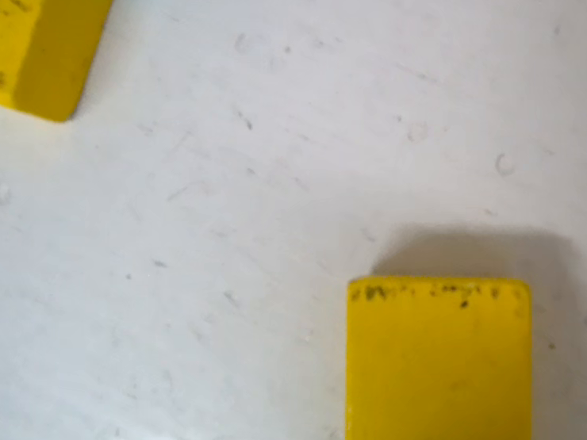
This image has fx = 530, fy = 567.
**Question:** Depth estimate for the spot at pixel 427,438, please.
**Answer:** About 3.2 inches.

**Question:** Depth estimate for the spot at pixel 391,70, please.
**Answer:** About 4.0 inches.

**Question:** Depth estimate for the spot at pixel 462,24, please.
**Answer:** About 3.8 inches.

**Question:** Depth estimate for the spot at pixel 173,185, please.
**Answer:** About 4.4 inches.

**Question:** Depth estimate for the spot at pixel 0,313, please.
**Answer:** About 4.7 inches.

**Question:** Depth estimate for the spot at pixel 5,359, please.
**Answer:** About 4.6 inches.

